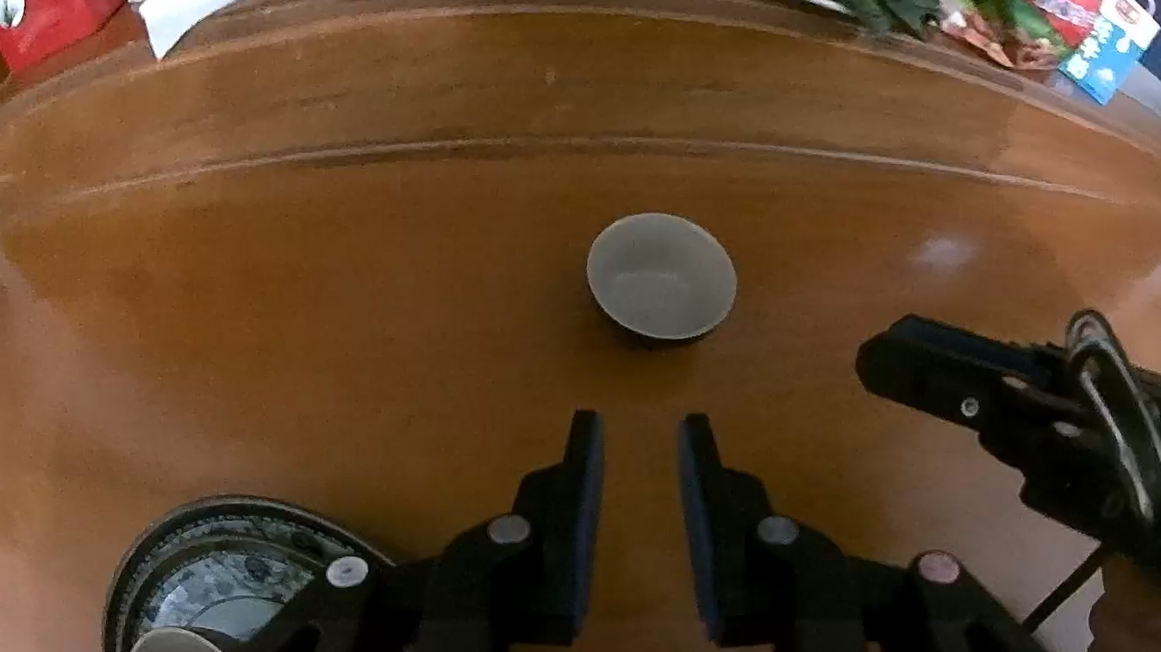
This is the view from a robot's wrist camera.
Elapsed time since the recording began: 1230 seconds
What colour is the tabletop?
The tabletop is a warm orange-brown.
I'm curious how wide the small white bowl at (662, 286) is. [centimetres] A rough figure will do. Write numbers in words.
Six centimetres
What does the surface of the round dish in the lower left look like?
It has a mottled grey and black pattern with a dark rim.
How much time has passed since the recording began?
1230 seconds
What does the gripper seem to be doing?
It seems to be reaching towards a small cup or bowl, perhaps to pick it up.
